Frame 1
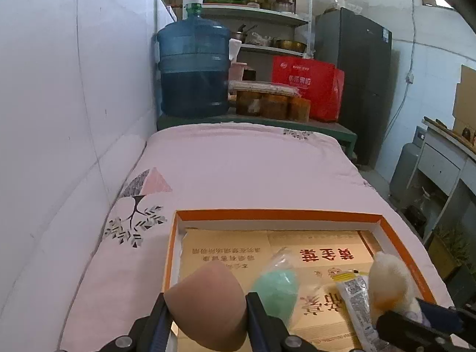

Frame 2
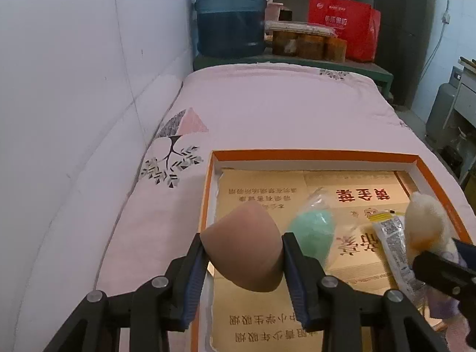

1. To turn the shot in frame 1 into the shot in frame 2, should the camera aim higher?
no
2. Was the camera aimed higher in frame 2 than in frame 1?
no
